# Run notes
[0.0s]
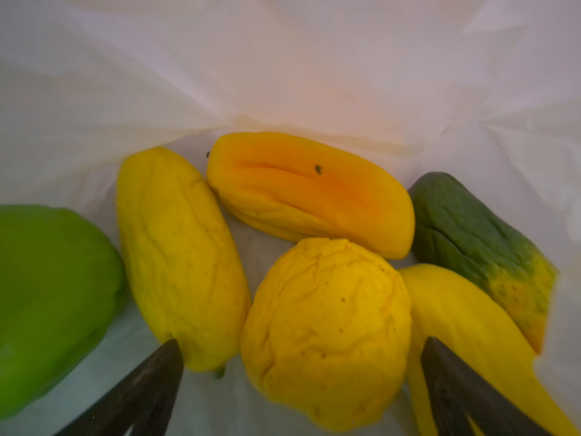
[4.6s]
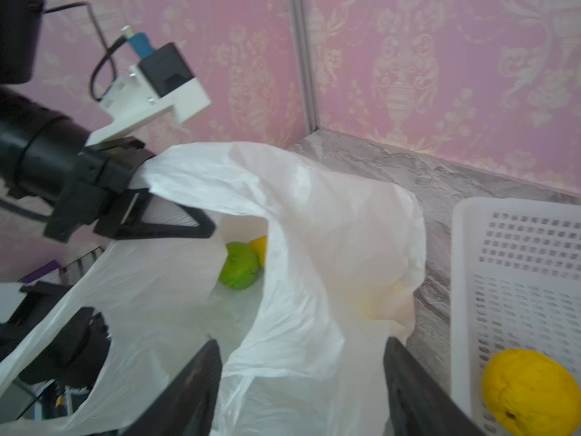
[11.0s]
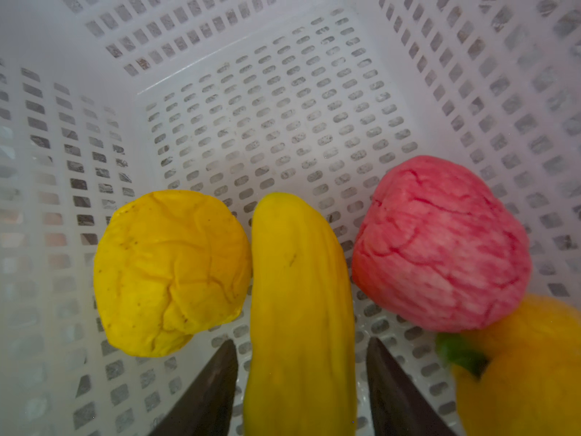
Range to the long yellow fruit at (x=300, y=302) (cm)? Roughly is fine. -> 9 cm or so.
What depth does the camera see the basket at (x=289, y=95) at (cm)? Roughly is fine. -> About 18 cm from the camera.
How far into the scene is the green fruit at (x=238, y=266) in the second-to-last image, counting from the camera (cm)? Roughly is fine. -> 40 cm or so.
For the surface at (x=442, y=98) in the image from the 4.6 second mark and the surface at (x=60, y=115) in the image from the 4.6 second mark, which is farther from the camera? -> The surface at (x=442, y=98) in the image from the 4.6 second mark sits farther back.
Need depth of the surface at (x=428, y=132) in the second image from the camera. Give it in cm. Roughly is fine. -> I'd estimate 61 cm.
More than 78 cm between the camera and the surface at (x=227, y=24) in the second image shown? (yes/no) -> No
